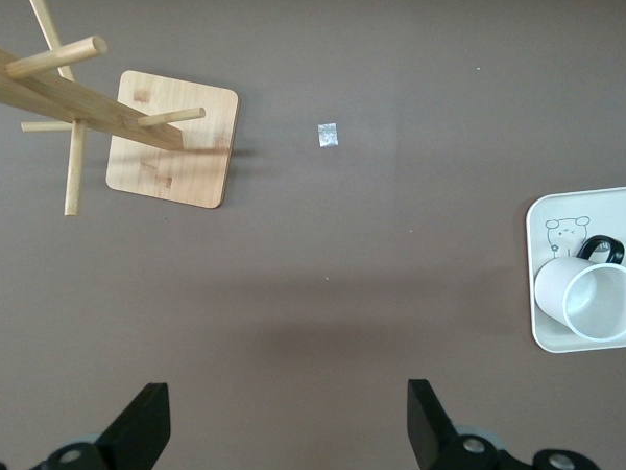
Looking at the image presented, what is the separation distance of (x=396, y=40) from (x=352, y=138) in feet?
0.46

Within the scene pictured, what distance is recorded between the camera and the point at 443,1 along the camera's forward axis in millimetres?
521

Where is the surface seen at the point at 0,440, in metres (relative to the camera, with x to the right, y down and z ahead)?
(-0.462, 0.303, 0.597)

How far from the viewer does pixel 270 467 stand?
1.926ft

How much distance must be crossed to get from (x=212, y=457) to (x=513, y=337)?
1.533ft

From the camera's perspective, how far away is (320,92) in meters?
0.54

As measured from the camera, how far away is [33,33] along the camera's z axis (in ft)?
1.78

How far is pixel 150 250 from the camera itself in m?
0.56

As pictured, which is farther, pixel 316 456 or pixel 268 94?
pixel 316 456

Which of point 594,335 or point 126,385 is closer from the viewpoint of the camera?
point 594,335

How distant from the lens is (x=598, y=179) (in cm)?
53.6

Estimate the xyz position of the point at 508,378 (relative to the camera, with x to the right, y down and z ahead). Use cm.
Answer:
(27.6, 20.3, 56.4)

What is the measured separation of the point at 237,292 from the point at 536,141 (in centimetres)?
45.4

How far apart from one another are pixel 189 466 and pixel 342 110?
1.824ft

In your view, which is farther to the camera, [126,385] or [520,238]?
[126,385]

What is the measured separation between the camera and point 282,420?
58.0 cm

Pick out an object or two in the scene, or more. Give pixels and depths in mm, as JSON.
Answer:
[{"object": "tray", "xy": [584, 207], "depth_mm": 538}]

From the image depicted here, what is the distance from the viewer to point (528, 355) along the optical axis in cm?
56.0
